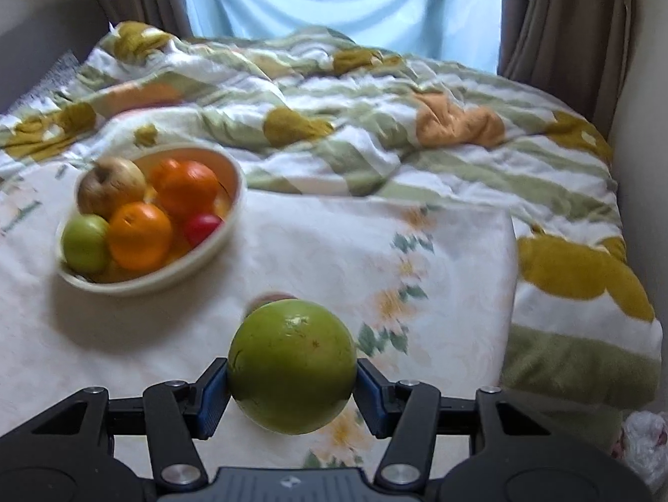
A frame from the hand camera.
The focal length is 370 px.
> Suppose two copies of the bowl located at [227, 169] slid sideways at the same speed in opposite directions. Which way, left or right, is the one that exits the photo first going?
Left
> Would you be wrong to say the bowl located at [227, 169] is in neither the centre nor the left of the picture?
Yes
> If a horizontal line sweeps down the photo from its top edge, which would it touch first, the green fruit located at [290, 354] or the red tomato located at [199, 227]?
The red tomato
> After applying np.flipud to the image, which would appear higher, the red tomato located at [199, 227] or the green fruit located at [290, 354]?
The green fruit
